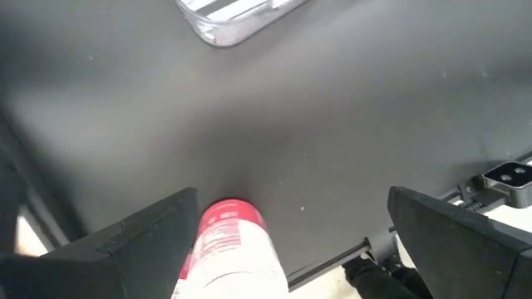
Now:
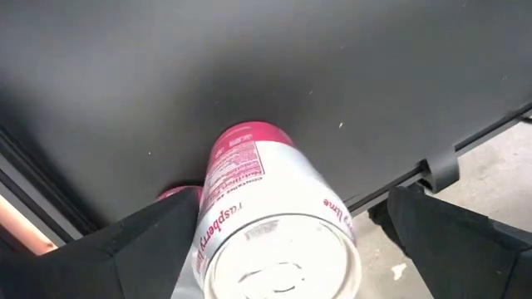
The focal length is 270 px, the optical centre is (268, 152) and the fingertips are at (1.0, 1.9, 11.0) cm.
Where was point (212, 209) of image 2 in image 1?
[205, 261]
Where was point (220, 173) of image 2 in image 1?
[213, 237]
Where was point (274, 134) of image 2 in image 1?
[252, 214]
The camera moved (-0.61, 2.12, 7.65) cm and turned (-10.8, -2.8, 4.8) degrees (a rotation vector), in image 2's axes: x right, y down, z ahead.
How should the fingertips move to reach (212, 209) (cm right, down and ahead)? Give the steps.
Same point in image 1: (205, 261)
Lens distortion: small, but the shift is too small to rely on once the turn is undone
Depth by eye ≈ 9.7 cm
Right of the camera = (x − centre x) × depth ÷ focal length = (212 − 268) × 9.7 ÷ 270 = -2.0 cm
Down from the camera = (y − centre y) × depth ÷ focal length = (209 − 152) × 9.7 ÷ 270 = 2.0 cm
Offset = (right, down, depth) − fingertips = (-2.0, 2.0, 9.7) − (1.0, 1.9, 11.0) = (-3.0, 0.1, -1.3) cm
Between the fingers? maybe
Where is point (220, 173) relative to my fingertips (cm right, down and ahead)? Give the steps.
Same point in image 1: (213, 237)
Lens distortion: small, but the shift is too small to rely on once the turn is undone
Depth by eye ≈ 11.9 cm
Right of the camera = (x − centre x) × depth ÷ focal length = (220 − 268) × 11.9 ÷ 270 = -2.1 cm
Down from the camera = (y − centre y) × depth ÷ focal length = (173 − 152) × 11.9 ÷ 270 = 0.9 cm
Offset = (right, down, depth) − fingertips = (-2.1, 0.9, 11.9) − (1.0, 1.9, 11.0) = (-3.1, -1.0, 0.9) cm
Between the fingers? maybe
